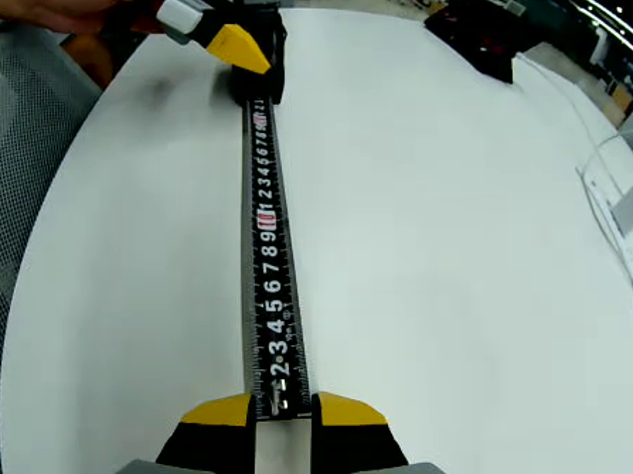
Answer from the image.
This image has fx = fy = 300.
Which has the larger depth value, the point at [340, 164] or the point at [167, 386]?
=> The point at [340, 164] is more distant.
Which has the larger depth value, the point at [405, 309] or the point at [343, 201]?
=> The point at [343, 201] is more distant.
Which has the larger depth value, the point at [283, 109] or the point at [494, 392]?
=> The point at [283, 109] is more distant.
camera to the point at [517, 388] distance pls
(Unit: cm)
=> I'd estimate 13.9 cm.
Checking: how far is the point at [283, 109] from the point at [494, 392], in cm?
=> I get 26.5 cm.
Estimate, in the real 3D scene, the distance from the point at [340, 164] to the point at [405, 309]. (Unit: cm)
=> roughly 11.1 cm
